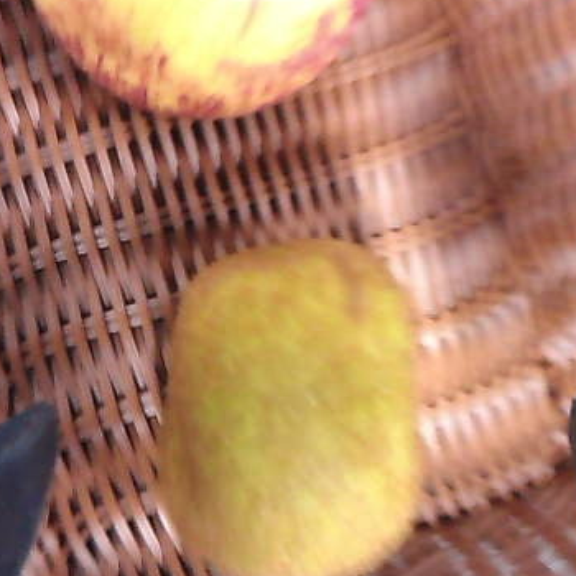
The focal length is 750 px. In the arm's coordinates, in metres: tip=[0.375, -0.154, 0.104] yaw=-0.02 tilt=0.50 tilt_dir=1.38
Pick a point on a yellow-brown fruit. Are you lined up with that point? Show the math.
Yellow-brown fruit: pixel (290, 412)
Where the gripper would land: (315, 411)
Offset right in the image ≈ -0.004 m
Offset up in the image ≈ 0.000 m
Image right, in the arm's axes = (cos(yaw), sin(yaw)) = (cos(-0.02), sin(-0.02)) = (1.000, -0.020)
Image up, in the arm's axes = (-sin(yaw), cos(yaw)) = (0.020, 1.000)
Move = offset right × image right + offset up × image up = -0.004 × (1.000, -0.020) + 0.000 × (0.020, 1.000) = (-0.004, 0.000) m
Target = tip + move = (0.375, -0.154) + (-0.004, 0.000) = (0.371, -0.154) m
Distance to move = √((-0.004)² + 0.000²) = 0.004 m
Lined up (within 0.02 m)? 0.004 < 0.02, so yes
